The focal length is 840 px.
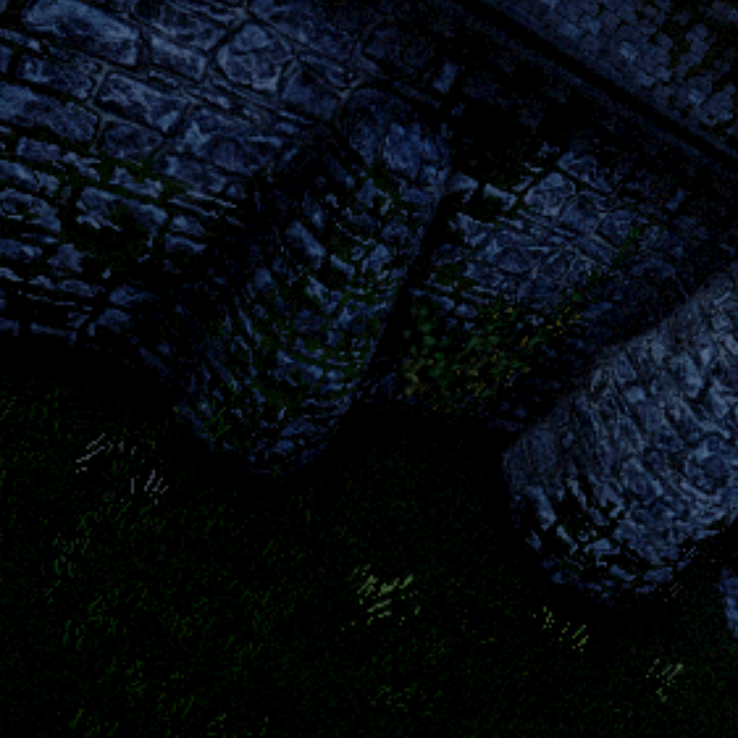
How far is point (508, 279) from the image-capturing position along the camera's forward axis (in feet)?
48.8

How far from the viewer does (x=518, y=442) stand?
17573mm

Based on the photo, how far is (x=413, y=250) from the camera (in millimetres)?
12781

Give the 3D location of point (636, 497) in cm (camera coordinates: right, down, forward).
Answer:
(495, 237, 1470)

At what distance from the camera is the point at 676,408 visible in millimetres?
13951

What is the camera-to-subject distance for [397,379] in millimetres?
16228

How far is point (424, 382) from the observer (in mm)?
16391

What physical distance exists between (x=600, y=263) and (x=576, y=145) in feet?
9.74

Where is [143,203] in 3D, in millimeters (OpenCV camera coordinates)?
(-2888, -2183, 12418)

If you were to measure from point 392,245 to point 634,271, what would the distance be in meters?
5.49

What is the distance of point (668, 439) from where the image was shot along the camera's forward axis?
551 inches

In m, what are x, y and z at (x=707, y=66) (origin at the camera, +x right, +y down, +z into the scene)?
(4.85, -4.29, 11.56)

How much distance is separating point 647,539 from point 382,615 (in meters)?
5.89

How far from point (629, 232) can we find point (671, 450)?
12.9 ft

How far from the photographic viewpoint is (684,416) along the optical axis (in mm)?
13825

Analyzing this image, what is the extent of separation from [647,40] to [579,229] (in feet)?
12.2

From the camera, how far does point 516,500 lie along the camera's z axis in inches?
659
